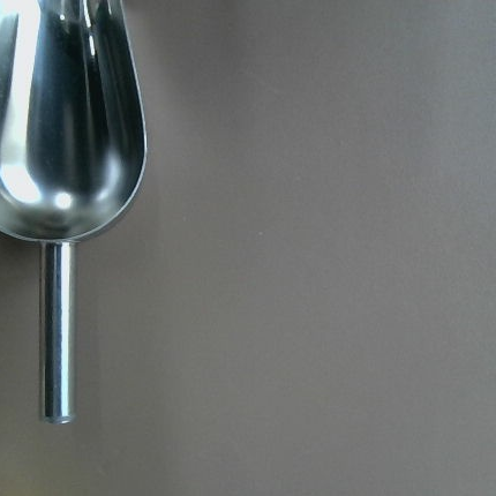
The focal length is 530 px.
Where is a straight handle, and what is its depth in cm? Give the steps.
Pixel: (57, 254)
Edges: (57, 242), (57, 422)
Size in pixels = 422 − 242 = 180 px
Actual size ≈ 9.7 cm
Depth = focal length × actual size ÷ size in pixels = 530 × 9.7 ÷ 180 = 28.6 cm
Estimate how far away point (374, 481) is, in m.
0.346
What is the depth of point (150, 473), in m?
0.342
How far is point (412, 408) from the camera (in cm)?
34.0
